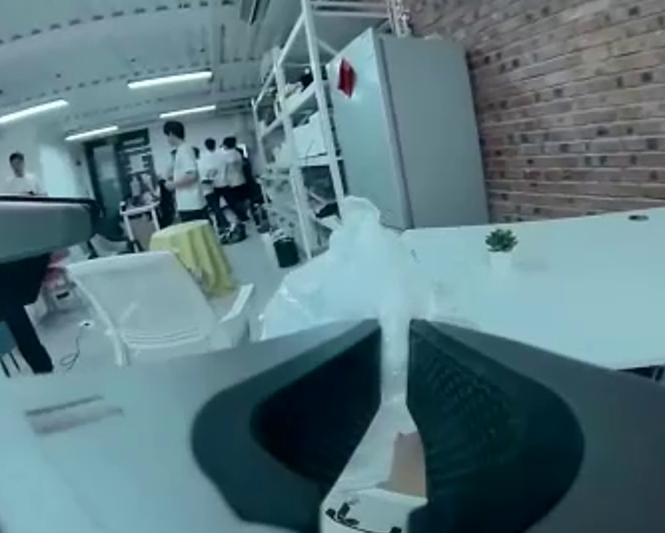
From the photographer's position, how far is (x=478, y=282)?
22.74 inches

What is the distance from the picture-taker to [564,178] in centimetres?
97.0

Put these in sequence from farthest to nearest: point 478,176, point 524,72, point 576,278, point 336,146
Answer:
point 336,146, point 478,176, point 524,72, point 576,278

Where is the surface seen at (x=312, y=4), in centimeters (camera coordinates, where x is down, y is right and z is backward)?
(-138.6, -17.8, -124.7)

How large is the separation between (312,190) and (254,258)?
137.8 cm

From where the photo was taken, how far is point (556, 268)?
52.1cm

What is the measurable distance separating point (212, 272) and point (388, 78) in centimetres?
219.0

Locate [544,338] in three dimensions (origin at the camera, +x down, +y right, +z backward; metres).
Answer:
(0.121, 0.293, -0.379)

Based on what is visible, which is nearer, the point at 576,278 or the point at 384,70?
the point at 576,278

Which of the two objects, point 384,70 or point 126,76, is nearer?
point 384,70

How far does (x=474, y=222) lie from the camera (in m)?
1.350

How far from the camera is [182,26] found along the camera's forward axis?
2.720 metres

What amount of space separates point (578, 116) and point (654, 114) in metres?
0.293

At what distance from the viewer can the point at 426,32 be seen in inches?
50.89

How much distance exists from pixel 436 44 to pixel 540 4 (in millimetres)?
485

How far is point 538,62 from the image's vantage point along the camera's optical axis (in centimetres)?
82.5

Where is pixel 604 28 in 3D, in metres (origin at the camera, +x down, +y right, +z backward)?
(-0.744, 0.905, -0.530)

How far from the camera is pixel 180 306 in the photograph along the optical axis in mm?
998

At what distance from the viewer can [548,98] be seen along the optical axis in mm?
869

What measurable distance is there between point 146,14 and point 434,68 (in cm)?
332.1

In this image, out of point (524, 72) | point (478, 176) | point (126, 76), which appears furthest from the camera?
point (126, 76)

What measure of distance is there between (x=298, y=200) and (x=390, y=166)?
4.601ft

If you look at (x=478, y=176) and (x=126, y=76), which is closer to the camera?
(x=478, y=176)
